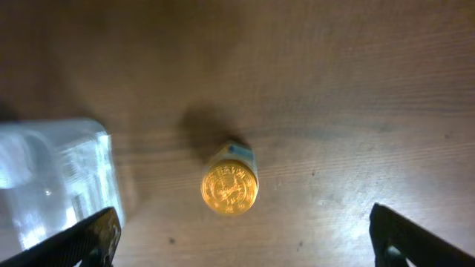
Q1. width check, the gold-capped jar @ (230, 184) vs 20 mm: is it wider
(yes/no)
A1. Yes

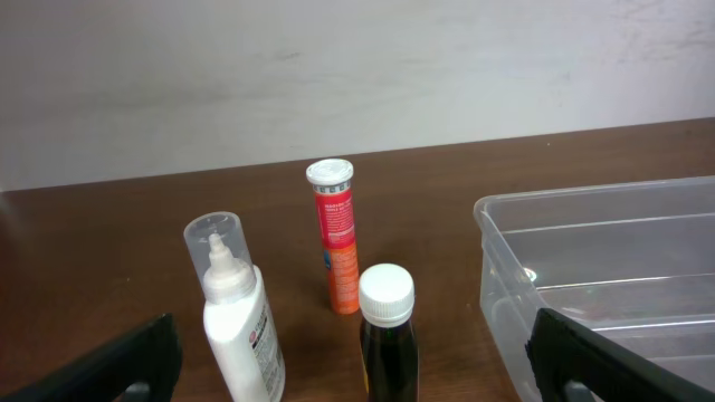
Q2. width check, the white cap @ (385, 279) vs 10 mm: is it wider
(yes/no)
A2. Yes

